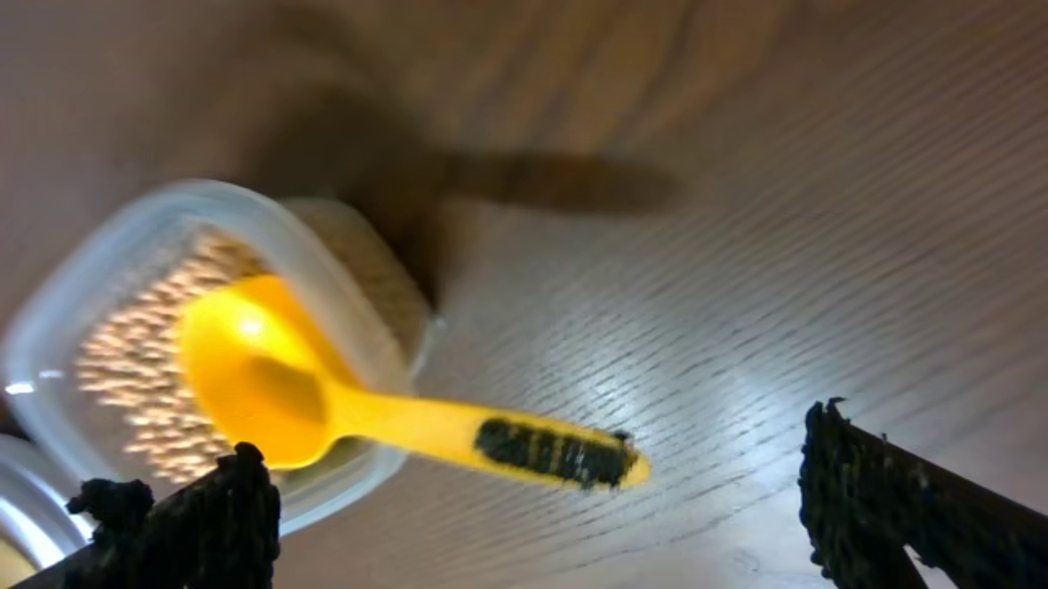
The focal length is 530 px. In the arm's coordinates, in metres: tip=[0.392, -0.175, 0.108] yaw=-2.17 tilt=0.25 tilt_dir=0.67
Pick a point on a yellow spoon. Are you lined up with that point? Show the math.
Yellow spoon: pixel (282, 400)
Spot straight below the gripper: (597, 275)
Gap right in the picture ≈ -0.096 m
Gap up in the picture ≈ -0.032 m
Picture right, in the arm's axes = (cos(yaw), sin(yaw)) = (cos(-2.17), sin(-2.17)) = (-0.564, -0.826)
Picture up, in the arm's axes = (-sin(yaw), cos(yaw)) = (0.826, -0.564)
Move = gap right · picture right + gap up · picture up = -0.096 · (-0.564, -0.826) + (-0.032) · (0.826, -0.564) = (0.028, 0.097) m
Goal = tip + move = (0.392, -0.175) + (0.028, 0.097) = (0.420, -0.078) m
Length of the move = √(0.028² + 0.097²) = 0.101 m
Lined up (within 0.02 m)? 0.101 ≥ 0.02, so no
